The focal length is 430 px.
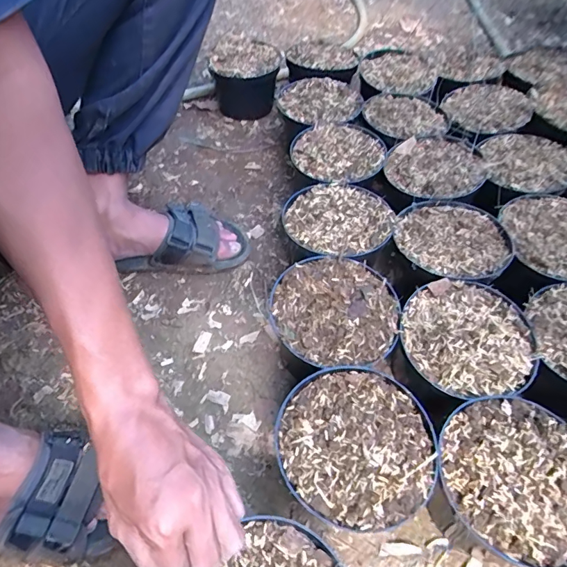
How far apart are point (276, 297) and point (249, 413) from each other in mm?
146

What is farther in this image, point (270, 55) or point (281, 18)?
point (281, 18)

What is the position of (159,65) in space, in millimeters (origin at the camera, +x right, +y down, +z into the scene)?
(-142, -249, 496)

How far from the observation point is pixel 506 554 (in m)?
0.356

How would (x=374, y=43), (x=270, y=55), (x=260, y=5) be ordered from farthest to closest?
1. (x=260, y=5)
2. (x=374, y=43)
3. (x=270, y=55)

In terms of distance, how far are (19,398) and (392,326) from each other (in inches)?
17.65

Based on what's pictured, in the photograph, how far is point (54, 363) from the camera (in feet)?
1.786

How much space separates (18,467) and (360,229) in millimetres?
452

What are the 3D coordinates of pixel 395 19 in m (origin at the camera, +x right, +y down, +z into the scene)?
(0.317, -0.748, 1.229)

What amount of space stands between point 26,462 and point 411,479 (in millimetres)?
355

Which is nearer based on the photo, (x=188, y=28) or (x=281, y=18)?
(x=188, y=28)

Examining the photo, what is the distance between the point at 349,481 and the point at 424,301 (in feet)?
0.721

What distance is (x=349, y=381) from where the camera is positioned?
1.455ft

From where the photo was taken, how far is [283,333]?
1.542 feet

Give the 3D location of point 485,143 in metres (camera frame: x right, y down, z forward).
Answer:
(0.329, -0.228, 0.708)

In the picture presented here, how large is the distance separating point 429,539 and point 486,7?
143.6 cm

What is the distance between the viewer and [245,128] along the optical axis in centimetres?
90.2

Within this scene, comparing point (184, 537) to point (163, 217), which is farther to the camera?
point (163, 217)

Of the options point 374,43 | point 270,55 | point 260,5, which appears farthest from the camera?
point 260,5

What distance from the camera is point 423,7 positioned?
1.353m

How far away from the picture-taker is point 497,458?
396mm

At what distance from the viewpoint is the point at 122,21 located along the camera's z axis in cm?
45.8

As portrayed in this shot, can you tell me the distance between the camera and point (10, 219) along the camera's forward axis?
0.287 meters
